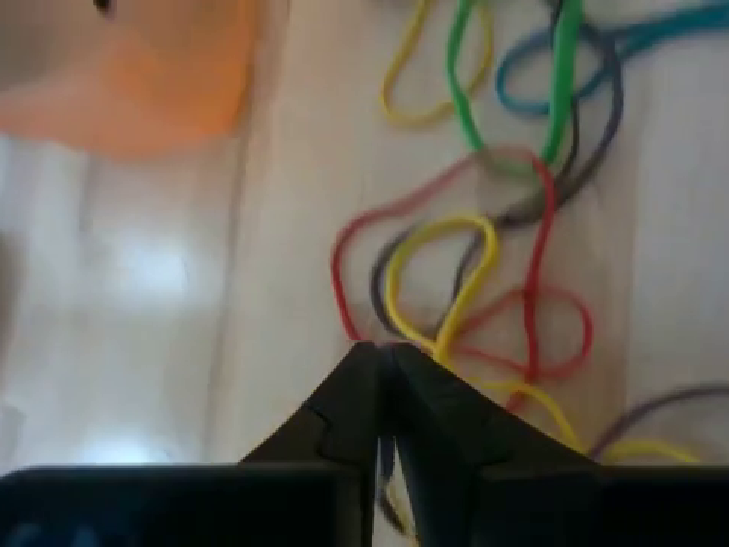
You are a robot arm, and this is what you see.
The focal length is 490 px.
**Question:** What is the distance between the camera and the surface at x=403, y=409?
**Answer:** About 8.9 cm.

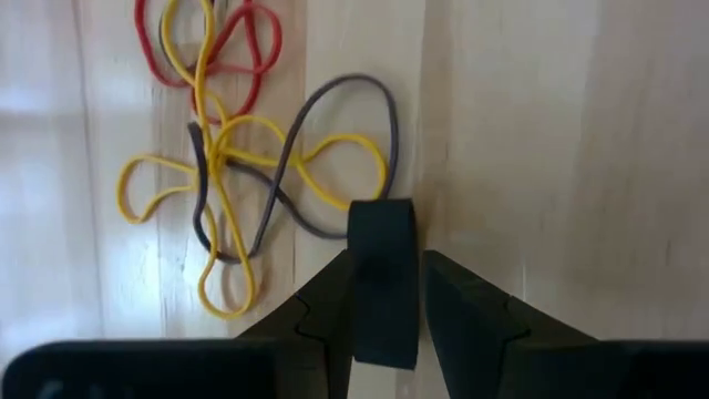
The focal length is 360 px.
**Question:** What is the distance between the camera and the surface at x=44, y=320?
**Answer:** About 24.6 cm.

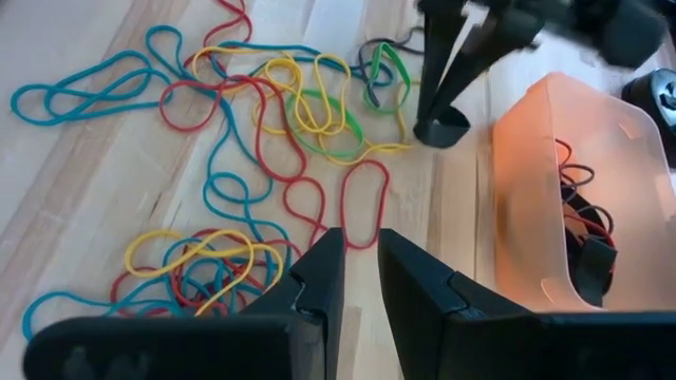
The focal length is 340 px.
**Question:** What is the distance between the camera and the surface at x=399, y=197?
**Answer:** About 26.3 cm.

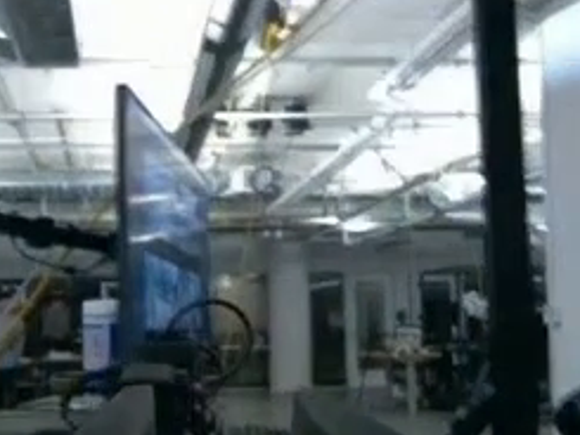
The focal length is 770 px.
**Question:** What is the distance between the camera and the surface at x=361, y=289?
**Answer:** About 450.9 cm.

